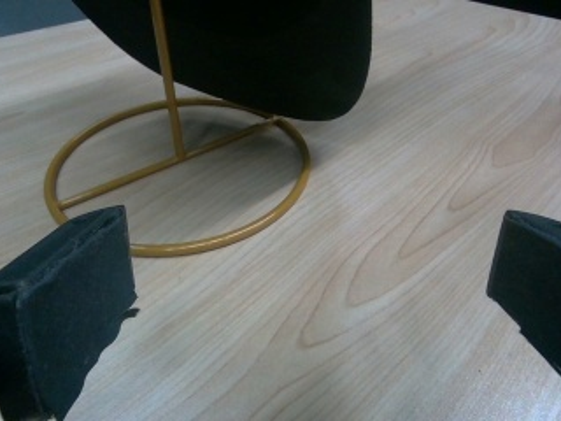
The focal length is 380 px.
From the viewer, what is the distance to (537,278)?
0.250 feet

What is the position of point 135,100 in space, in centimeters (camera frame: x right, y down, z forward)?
(-11.6, -8.8, 30.3)

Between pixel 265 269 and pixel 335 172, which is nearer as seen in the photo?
pixel 265 269

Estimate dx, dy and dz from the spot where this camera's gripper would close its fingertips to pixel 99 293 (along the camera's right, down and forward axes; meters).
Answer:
(-0.044, 0.009, -0.039)

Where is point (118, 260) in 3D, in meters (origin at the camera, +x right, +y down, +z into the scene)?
(-0.035, 0.011, 0.081)

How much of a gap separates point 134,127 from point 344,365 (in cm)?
21.9

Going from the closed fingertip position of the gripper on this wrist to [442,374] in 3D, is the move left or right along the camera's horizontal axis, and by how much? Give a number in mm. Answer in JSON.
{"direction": "right", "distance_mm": 52}

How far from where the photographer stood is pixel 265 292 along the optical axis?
16.8 centimetres

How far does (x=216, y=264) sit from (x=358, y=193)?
0.299 ft

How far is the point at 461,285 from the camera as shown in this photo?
17.2 centimetres

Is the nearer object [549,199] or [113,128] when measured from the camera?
[549,199]

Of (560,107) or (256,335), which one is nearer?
(256,335)

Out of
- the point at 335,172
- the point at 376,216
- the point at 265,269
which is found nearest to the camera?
the point at 265,269

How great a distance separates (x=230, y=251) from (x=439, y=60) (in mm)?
307

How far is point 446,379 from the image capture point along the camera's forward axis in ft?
0.459

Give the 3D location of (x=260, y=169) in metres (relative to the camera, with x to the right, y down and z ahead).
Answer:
(-0.013, -0.025, 0.235)

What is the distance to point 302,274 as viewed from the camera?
0.575 ft

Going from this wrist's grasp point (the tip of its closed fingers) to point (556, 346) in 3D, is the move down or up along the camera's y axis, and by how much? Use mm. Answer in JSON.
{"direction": "down", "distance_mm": 18}

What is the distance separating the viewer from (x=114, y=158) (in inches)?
9.57

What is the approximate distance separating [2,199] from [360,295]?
0.669 ft

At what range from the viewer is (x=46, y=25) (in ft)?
4.792

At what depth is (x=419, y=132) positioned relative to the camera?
0.887 feet

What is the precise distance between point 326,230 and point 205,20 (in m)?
0.117

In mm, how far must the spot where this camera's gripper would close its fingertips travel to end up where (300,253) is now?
73

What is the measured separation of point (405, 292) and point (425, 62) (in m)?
0.281

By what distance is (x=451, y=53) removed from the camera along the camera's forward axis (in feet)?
1.261

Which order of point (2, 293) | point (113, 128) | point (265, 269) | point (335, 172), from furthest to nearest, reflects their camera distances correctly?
point (113, 128)
point (335, 172)
point (265, 269)
point (2, 293)
